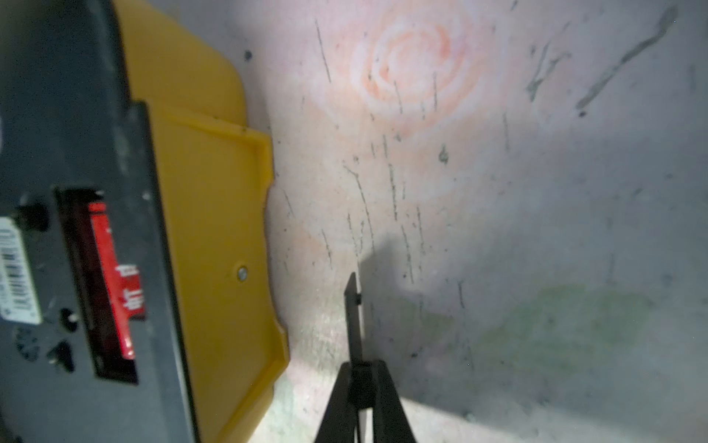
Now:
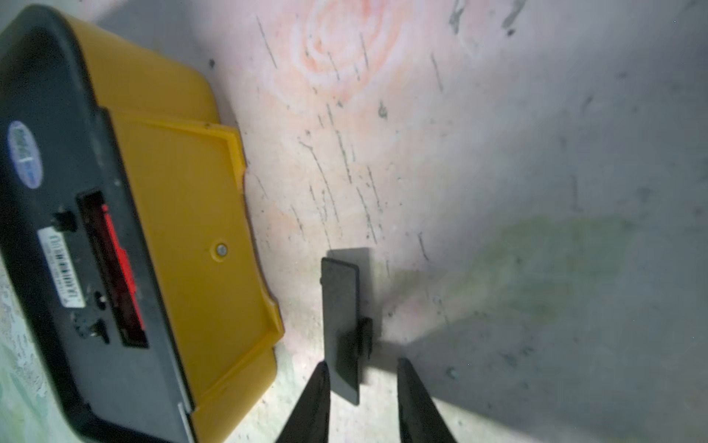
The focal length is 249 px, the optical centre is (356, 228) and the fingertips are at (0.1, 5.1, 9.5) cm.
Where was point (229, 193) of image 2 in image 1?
[253, 207]
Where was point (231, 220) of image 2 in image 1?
[252, 239]
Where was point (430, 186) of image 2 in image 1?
[479, 238]
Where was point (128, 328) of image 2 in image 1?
[104, 355]
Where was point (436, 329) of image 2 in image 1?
[460, 374]
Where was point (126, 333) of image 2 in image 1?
[101, 361]
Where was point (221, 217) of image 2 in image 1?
[247, 235]
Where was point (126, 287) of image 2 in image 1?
[109, 304]
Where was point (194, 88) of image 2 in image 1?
[227, 82]
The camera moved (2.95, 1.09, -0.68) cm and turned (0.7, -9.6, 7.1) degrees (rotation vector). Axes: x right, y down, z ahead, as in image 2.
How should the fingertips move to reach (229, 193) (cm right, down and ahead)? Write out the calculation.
Match in image 1: (253, 207)
Lens distortion: small
With the camera's turn undone = (253, 207) rotated by (-0.7, 9.6, -7.1) degrees = (298, 221)
Disparity in x = 298 - 229 = 69 px
Pixels from centre = 298 - 356 = -58 px
Depth = (focal length * move right - pixels from centre * move ahead) / disparity = (249 * 2.95 - (-58) * (-0.68)) / 69 = (734.55 - 39.44) / 69 = 695.11 / 69 = 10.1 cm
Right of the camera = (x - centre x) * depth / focal length = (229 - 356) * 10.1 / 249 = -5.2 cm
Down from the camera = (y - centre y) * depth / focal length = (193 - 228) * 10.1 / 249 = -1.4 cm
From the fingertips = (right, down, depth) - fingertips = (-5.2, -1.4, 10.1) - (0.1, 5.1, 9.5) = (-5.3, -6.5, 0.6) cm
Would closing now pinch that exact spot? no
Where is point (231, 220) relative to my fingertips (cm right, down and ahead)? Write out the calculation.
Match in image 1: (252, 239)
Lens distortion: small
With the camera's turn undone = (252, 239) rotated by (-0.7, 9.6, -7.1) degrees = (300, 251)
Disparity in x = 300 - 231 = 69 px
Pixels from centre = 300 - 356 = -56 px
Depth = (focal length * move right - pixels from centre * move ahead) / disparity = (249 * 2.95 - (-56) * (-0.68)) / 69 = (734.55 - 38.08) / 69 = 696.47 / 69 = 10.1 cm
Right of the camera = (x - centre x) * depth / focal length = (231 - 356) * 10.1 / 249 = -5.1 cm
Down from the camera = (y - centre y) * depth / focal length = (220 - 228) * 10.1 / 249 = -0.3 cm
From the fingertips = (right, down, depth) - fingertips = (-5.1, -0.3, 10.1) - (0.1, 5.1, 9.5) = (-5.2, -5.4, 0.6) cm
Would closing now pinch that exact spot? no
